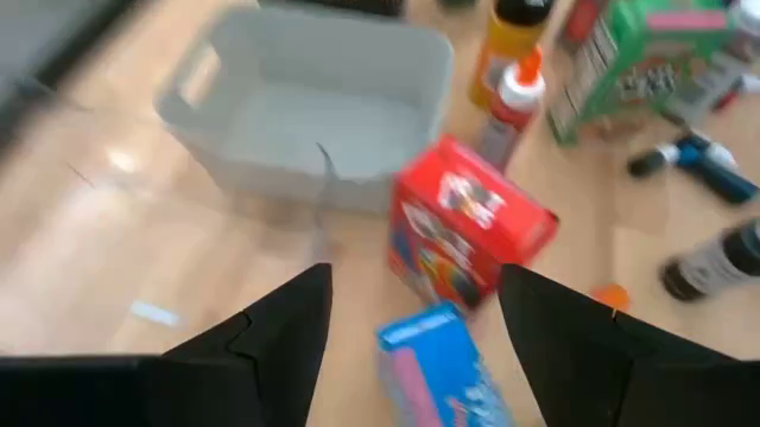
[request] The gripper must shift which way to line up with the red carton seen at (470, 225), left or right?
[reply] right
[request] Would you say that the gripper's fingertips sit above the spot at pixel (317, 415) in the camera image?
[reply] yes
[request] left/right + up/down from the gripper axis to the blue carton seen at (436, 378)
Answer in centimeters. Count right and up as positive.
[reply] 0.9, -4.7
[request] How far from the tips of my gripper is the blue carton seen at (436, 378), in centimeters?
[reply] 5.0
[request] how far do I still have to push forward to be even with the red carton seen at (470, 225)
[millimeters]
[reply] 68
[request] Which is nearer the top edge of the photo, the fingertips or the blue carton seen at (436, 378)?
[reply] the fingertips
